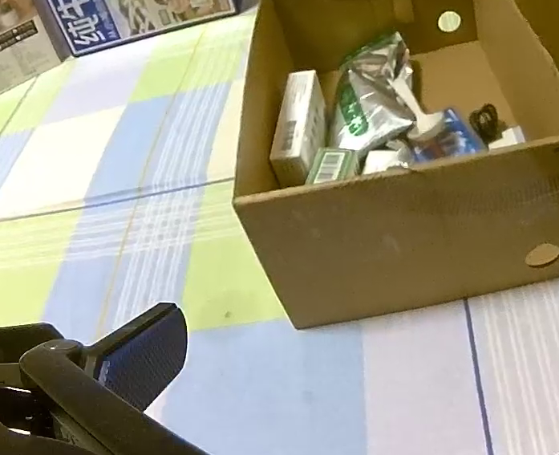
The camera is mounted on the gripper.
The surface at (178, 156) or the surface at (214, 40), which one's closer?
The surface at (178, 156)
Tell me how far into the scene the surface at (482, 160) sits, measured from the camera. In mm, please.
313 mm
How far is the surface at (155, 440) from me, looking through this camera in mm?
71 mm
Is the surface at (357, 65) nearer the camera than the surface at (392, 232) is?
Nope
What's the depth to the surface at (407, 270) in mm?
381 mm
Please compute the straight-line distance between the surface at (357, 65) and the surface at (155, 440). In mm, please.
526 mm
